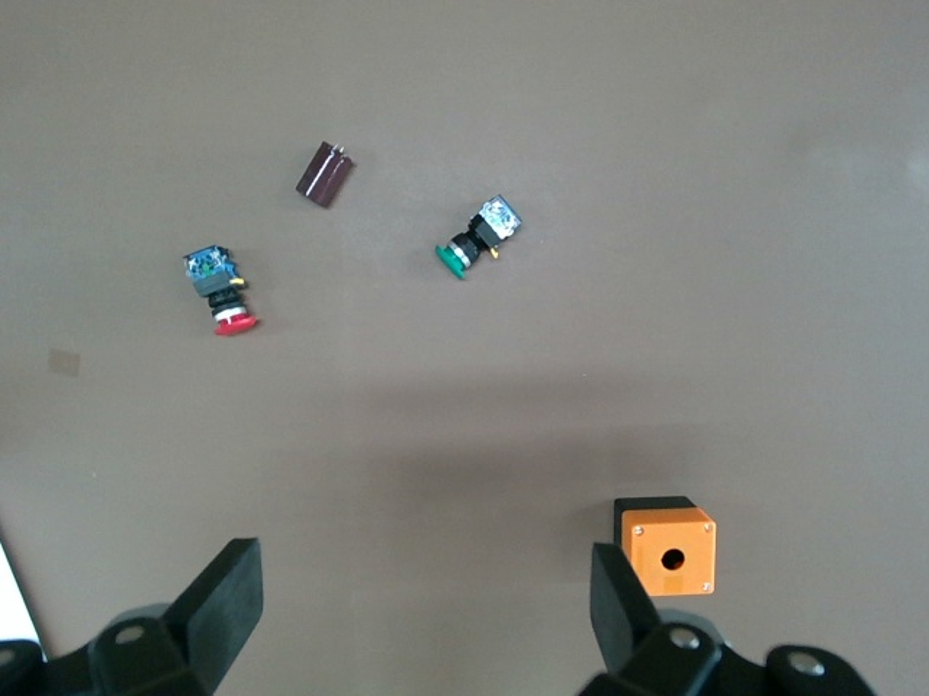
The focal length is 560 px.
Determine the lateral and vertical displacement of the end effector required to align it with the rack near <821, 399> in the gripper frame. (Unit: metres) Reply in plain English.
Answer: The camera can't see the rack from here.
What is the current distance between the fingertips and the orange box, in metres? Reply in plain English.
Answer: Approximately 0.413 m.
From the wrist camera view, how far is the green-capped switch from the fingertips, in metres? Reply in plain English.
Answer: The gap is 0.384 m.
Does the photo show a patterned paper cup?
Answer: no
